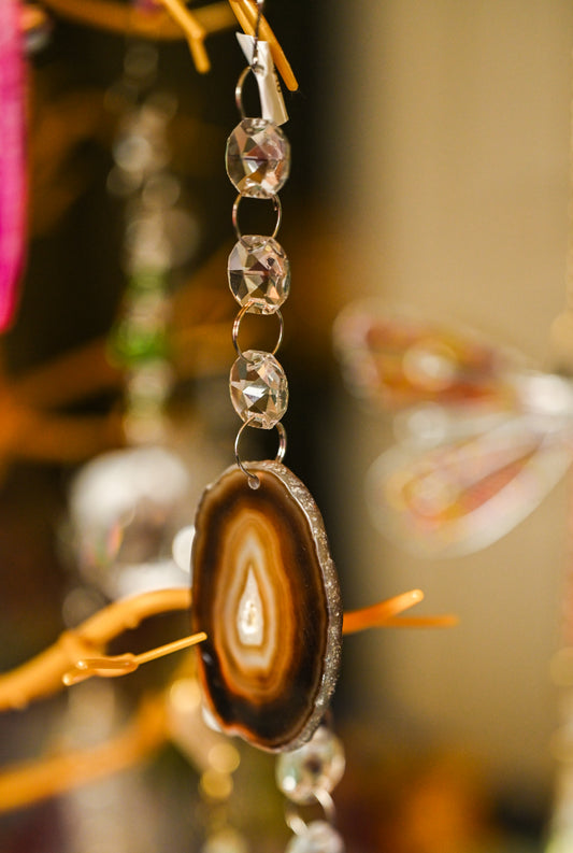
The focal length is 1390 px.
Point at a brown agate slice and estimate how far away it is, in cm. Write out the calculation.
Position in the image: (266, 607)
Edge pixels: (253, 463), (276, 749)
Size in pixels = sqrt((276 - 253)**2 + (749 - 463)**2) = 287 px
Real size ~ 5.1 cm
Depth = focal length * real size / size in pixels = 1390 * 5.1 / 287 = 24.7 cm
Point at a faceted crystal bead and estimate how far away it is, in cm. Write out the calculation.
Position in the image: (257, 158)
Edge pixels: (255, 118), (260, 197)
Size in pixels = sqrt((260 - 255)**2 + (197 - 118)**2) = 79 px
Real size ~ 1.4 cm
Depth = focal length * real size / size in pixels = 1390 * 1.4 / 79 = 24.6 cm
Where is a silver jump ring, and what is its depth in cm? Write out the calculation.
Position in the image: (276, 458)
Edge pixels: (244, 473), (280, 422)
Size in pixels = sqrt((280 - 244)**2 + (473 - 422)**2) = 62 px
Real size ~ 1.1 cm
Depth = focal length * real size / size in pixels = 1390 * 1.1 / 62 = 24.7 cm
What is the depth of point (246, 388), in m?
0.248
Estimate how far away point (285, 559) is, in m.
0.243
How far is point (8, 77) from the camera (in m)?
0.322
